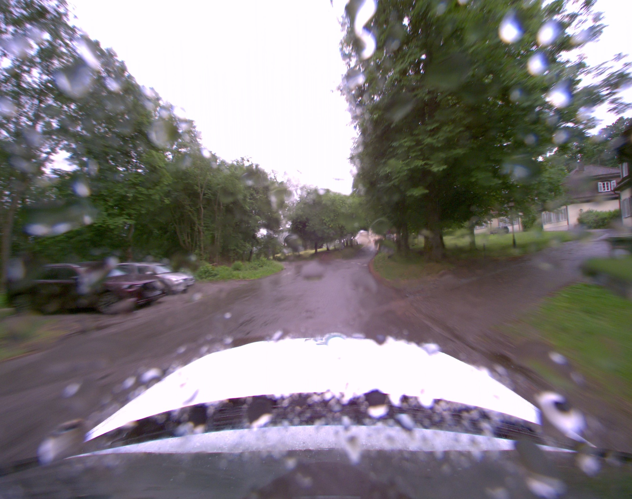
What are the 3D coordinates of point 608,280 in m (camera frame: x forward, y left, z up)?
(5.93, -7.23, -0.79)

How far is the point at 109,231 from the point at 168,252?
12.4 meters

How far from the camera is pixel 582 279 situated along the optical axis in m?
6.32

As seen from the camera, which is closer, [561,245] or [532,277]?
[532,277]

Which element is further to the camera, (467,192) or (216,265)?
(216,265)

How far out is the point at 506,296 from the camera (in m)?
5.94

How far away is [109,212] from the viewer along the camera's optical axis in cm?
1847

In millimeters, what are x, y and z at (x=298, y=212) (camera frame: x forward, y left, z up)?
(45747, 4308, 6722)

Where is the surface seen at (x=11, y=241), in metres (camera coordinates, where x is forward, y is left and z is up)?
(17.08, 22.33, 0.49)

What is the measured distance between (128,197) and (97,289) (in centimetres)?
1905

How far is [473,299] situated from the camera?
6.17 m

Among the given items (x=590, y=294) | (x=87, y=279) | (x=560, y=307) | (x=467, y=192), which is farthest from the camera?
(x=467, y=192)

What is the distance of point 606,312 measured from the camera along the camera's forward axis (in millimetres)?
4140

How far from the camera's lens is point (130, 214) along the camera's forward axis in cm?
1933

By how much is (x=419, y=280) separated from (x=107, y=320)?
11.0 m

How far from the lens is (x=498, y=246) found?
62.6 ft

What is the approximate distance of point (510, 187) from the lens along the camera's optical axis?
15.7m

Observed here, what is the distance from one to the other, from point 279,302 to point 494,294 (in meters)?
6.10

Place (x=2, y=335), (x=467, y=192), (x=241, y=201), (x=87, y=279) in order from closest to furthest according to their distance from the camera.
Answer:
(x=2, y=335) → (x=87, y=279) → (x=467, y=192) → (x=241, y=201)

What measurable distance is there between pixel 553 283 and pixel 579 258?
4.52m

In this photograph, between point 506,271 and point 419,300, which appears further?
point 506,271

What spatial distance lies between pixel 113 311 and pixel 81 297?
1339mm

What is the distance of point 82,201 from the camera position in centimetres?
1853
